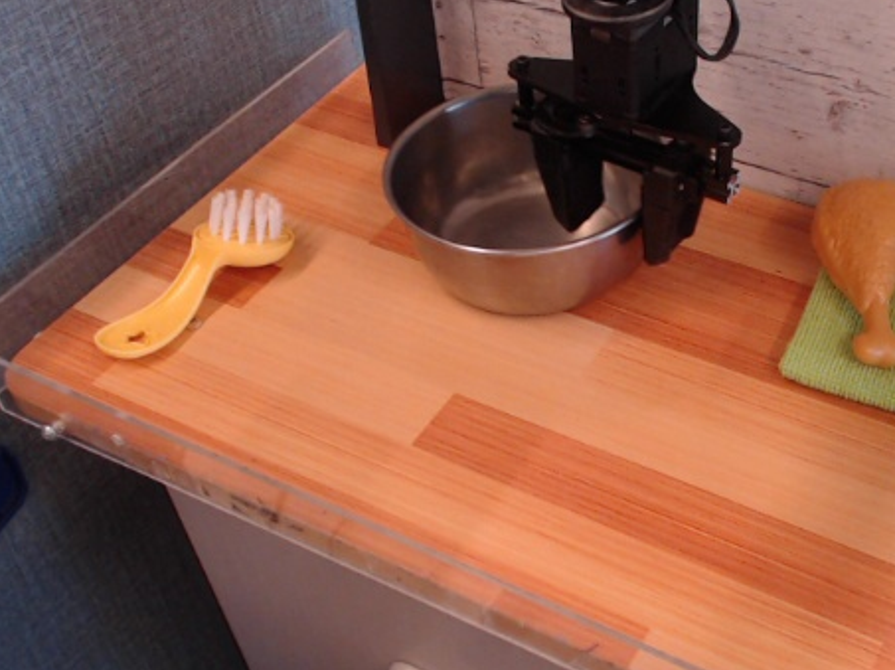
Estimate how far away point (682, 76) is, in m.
0.463
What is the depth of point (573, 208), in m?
0.502
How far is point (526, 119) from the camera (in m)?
0.487
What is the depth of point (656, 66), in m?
0.442
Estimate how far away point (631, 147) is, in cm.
46.5
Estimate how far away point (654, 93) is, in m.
0.449
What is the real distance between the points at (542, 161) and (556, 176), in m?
0.008
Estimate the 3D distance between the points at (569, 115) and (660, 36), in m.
0.058
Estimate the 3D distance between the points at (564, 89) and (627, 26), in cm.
5.5
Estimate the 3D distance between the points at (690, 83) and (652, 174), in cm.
4.1
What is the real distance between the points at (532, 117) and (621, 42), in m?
0.072
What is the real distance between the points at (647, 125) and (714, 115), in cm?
2.6
